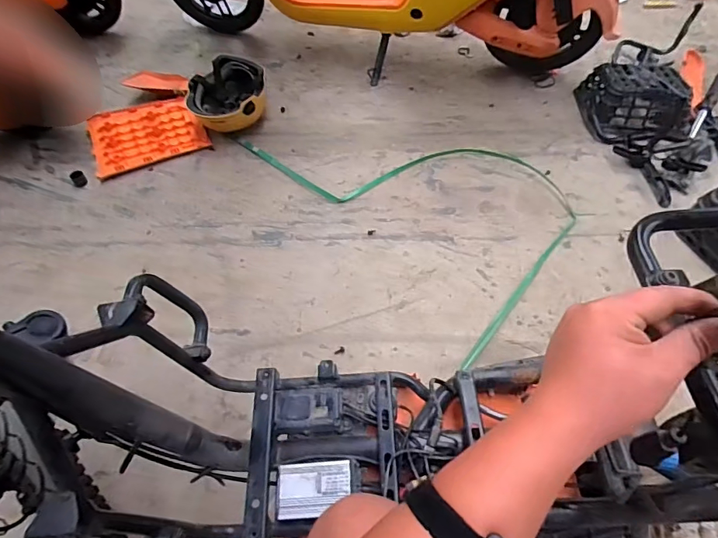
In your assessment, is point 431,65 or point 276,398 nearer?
point 276,398

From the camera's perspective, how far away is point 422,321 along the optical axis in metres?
1.07

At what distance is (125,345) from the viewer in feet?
3.24

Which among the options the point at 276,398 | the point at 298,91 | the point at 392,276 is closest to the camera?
the point at 276,398

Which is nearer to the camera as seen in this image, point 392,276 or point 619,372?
point 619,372

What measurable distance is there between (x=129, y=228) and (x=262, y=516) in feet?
3.11

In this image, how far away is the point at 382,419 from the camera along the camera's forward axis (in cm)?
64.9

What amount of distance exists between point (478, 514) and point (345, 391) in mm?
433

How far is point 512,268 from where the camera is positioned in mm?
1157

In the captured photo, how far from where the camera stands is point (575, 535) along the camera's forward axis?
62.0 cm

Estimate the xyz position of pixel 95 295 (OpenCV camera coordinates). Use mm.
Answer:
(-657, 66, 1123)

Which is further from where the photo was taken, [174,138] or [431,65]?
[431,65]

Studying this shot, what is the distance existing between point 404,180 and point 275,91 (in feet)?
2.00

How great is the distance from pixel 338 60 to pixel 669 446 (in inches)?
64.43

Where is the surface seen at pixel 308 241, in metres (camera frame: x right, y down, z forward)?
(-0.133, -0.071, 1.185)

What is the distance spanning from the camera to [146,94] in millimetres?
1478

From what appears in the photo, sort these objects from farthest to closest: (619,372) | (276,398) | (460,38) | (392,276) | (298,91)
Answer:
(460,38) → (298,91) → (392,276) → (276,398) → (619,372)

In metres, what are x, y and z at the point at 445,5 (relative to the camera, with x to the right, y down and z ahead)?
(0.263, -0.805, 1.383)

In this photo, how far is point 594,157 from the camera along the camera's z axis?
1395 mm

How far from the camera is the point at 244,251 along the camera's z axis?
1.17 m

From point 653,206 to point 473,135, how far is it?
55.0cm

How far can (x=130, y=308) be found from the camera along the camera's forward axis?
52.8cm

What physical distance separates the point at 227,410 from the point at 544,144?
1.20 metres
